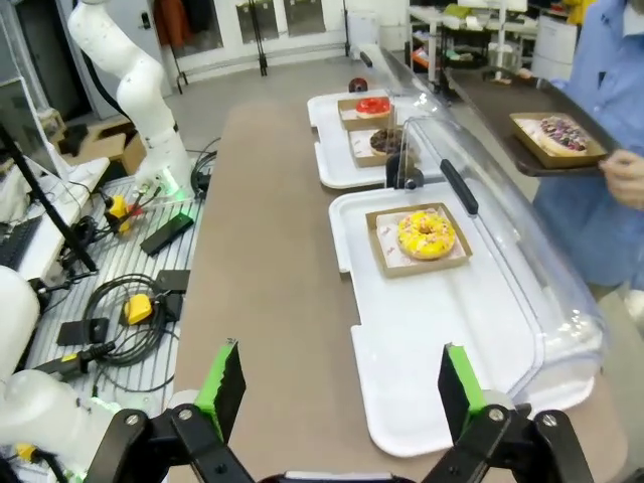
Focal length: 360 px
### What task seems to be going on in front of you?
Donuts in small boxes seem to be being served from a display on a table.

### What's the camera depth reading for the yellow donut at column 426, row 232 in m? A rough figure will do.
~0.6 meters

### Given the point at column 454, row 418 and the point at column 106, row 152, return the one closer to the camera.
the point at column 454, row 418

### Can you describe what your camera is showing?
A long brown table holds white trays with boxed donuts under clear covers, while a person in blue holds a dark tray with another donut and a white robot arm stands on the left.

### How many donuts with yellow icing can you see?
Just one.

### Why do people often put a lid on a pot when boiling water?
A lid keeps the heat in, so the water boils sooner.

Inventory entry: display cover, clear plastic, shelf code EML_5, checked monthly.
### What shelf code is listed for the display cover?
EML_5

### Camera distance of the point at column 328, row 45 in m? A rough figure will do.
~4.1 meters

